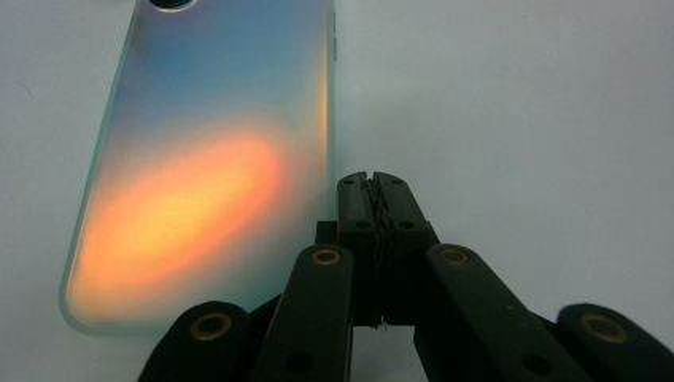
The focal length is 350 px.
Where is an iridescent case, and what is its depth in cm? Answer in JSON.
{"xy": [207, 201], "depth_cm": 11.2}
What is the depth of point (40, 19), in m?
0.136
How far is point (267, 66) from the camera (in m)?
0.132
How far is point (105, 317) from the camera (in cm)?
10.0
